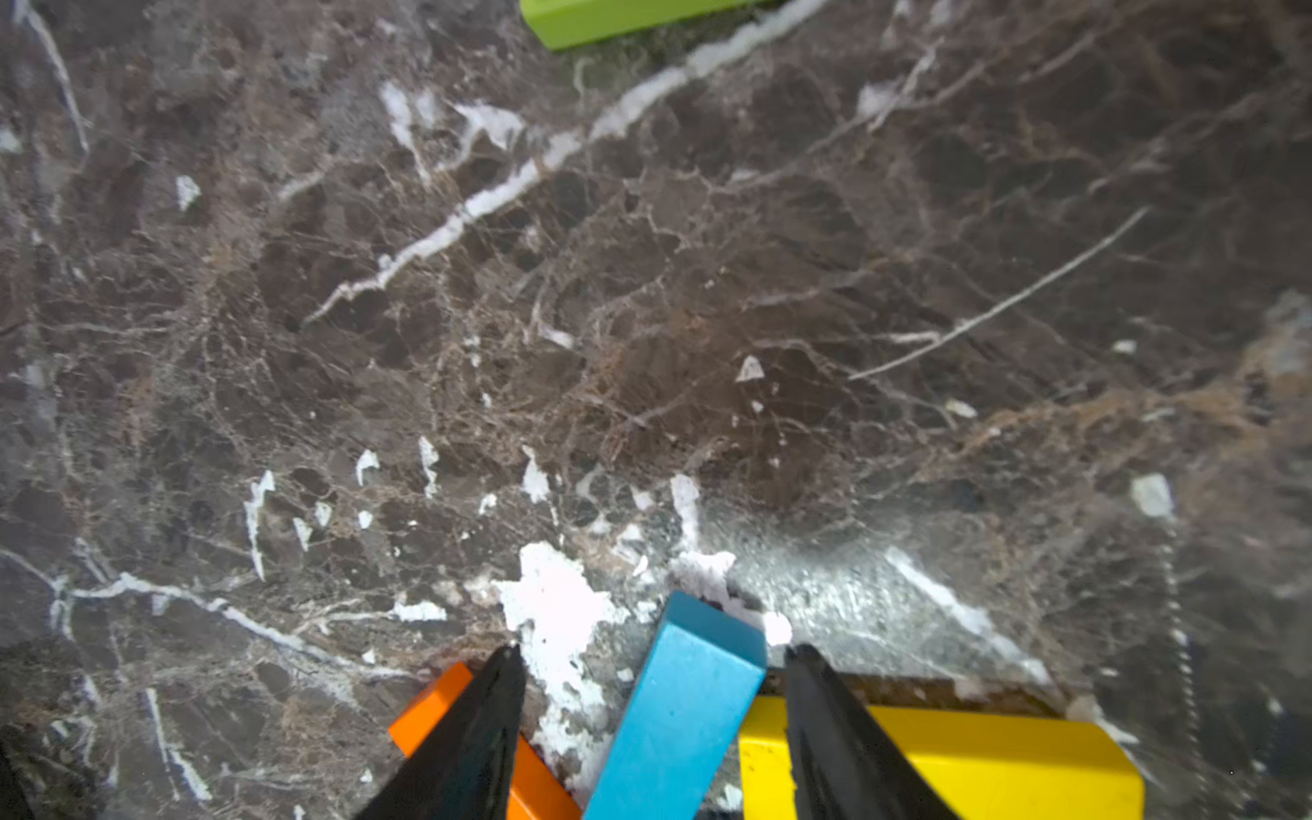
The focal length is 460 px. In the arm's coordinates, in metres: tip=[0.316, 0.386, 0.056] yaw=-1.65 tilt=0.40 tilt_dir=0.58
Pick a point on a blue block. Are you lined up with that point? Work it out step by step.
Blue block: pixel (704, 673)
Where the gripper would land: (687, 581)
Offset right in the picture ≈ 0.006 m
Offset up in the picture ≈ -0.017 m
Picture right, in the arm's axes = (cos(yaw), sin(yaw)) = (cos(-1.65), sin(-1.65)) = (-0.079, -0.997)
Picture up, in the arm's axes = (-sin(yaw), cos(yaw)) = (0.997, -0.079)
Move = offset right × picture right + offset up × picture up = 0.006 × (-0.079, -0.997) + (-0.017) × (0.997, -0.079) = (-0.017, -0.005) m
New position = tip + move = (0.316, 0.386) + (-0.017, -0.005) = (0.299, 0.381) m
Length of the move = √((-0.017)² + (-0.005)²) = 0.018 m
Lined up (within 0.02 m)? 0.018 < 0.02, so yes
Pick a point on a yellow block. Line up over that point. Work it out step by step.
Yellow block: pixel (1004, 767)
Where the gripper would land: (687, 581)
Offset right in the picture ≈ 0.078 m
Offset up in the picture ≈ -0.030 m
Picture right, in the arm's axes = (cos(yaw), sin(yaw)) = (cos(-1.65), sin(-1.65)) = (-0.079, -0.997)
Picture up, in the arm's axes = (-sin(yaw), cos(yaw)) = (0.997, -0.079)
Move = offset right × picture right + offset up × picture up = 0.078 × (-0.079, -0.997) + (-0.030) × (0.997, -0.079) = (-0.036, -0.075) m
New position = tip + move = (0.316, 0.386) + (-0.036, -0.075) = (0.280, 0.311) m
Length of the move = √((-0.036)² + (-0.075)²) = 0.083 m
Lined up before the move (within 0.02 m)? 0.083 ≥ 0.02, so no
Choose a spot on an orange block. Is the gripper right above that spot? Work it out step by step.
Orange block: pixel (540, 787)
Where the gripper would land: (687, 581)
Offset right in the picture ≈ -0.049 m
Offset up in the picture ≈ -0.075 m
Picture right, in the arm's axes = (cos(yaw), sin(yaw)) = (cos(-1.65), sin(-1.65)) = (-0.079, -0.997)
Picture up, in the arm's axes = (-sin(yaw), cos(yaw)) = (0.997, -0.079)
Move = offset right × picture right + offset up × picture up = -0.049 × (-0.079, -0.997) + (-0.075) × (0.997, -0.079) = (-0.071, 0.055) m
New position = tip + move = (0.316, 0.386) + (-0.071, 0.055) = (0.245, 0.441) m
Length of the move = √((-0.071)² + 0.055²) = 0.090 m
Lined up (within 0.02 m)? 0.090 ≥ 0.02, so no
